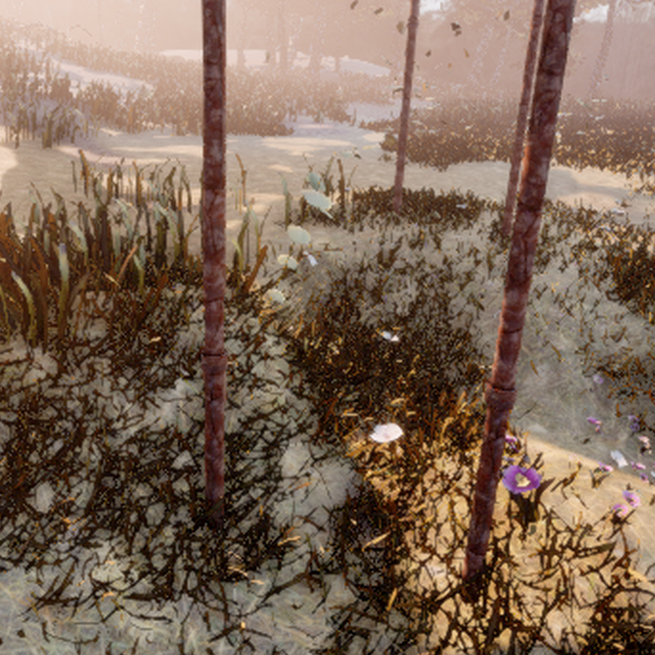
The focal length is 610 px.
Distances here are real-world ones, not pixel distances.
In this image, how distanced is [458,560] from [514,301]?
2.55 m

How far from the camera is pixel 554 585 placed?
5104 mm

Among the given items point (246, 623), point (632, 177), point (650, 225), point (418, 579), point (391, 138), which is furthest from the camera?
point (632, 177)

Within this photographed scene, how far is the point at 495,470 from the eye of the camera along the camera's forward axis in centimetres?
469

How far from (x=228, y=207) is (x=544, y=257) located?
6.52 metres

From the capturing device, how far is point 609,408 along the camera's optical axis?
8.31 metres

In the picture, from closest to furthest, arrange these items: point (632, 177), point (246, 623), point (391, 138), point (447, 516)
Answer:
1. point (246, 623)
2. point (447, 516)
3. point (391, 138)
4. point (632, 177)

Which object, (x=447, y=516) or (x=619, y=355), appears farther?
(x=619, y=355)

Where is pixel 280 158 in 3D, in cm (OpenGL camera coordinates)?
(-158, 563, -1952)

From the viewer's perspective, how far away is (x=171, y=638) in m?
4.49

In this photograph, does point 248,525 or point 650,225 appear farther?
point 650,225

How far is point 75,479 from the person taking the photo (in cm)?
512

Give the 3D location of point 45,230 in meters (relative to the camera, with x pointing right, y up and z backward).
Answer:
(-3.50, 1.21, -7.22)

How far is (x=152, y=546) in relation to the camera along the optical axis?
4.88 meters

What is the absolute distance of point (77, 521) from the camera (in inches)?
185

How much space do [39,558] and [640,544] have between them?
4834 mm

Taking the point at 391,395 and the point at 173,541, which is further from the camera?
the point at 391,395

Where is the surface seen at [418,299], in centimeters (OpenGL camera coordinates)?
(138, 49, -969)

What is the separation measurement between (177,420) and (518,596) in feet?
10.4

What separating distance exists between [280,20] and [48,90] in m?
34.9

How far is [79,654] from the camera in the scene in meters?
4.07

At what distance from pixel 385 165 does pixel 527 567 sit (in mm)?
15563

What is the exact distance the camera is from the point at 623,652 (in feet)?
14.7
